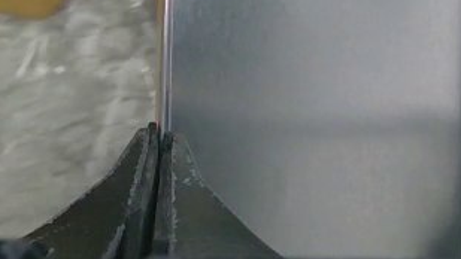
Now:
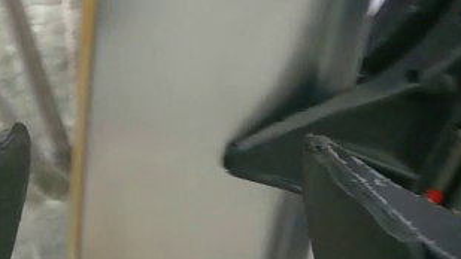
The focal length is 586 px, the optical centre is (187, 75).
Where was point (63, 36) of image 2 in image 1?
hidden
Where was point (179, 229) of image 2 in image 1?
out of view
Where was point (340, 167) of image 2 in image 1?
on the gripper
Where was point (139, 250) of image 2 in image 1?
out of view
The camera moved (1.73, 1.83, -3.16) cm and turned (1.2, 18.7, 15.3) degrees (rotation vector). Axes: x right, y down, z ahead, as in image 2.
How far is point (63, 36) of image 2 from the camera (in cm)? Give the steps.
Match in image 1: hidden, so can't triangulate
Depth by eye ≈ 44.0 cm
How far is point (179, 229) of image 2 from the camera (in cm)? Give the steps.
Match in image 1: out of view, so can't triangulate
Depth by eye ≈ 23.1 cm
